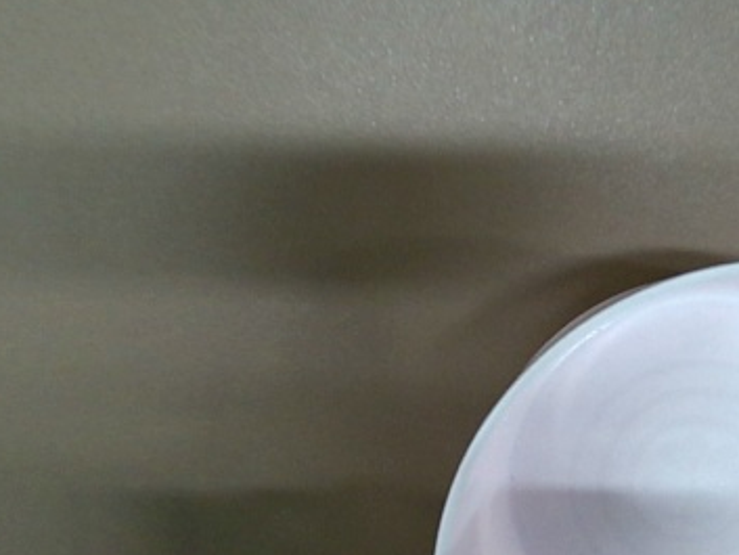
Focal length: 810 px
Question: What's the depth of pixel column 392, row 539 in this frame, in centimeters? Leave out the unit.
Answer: 19.2

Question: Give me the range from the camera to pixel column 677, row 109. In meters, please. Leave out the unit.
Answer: 0.166

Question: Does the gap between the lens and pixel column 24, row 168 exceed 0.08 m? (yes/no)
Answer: yes

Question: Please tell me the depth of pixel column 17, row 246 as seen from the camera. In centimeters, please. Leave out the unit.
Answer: 18.5

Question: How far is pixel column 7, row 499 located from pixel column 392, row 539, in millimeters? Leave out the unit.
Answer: 88

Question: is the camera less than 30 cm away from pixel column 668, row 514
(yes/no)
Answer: yes

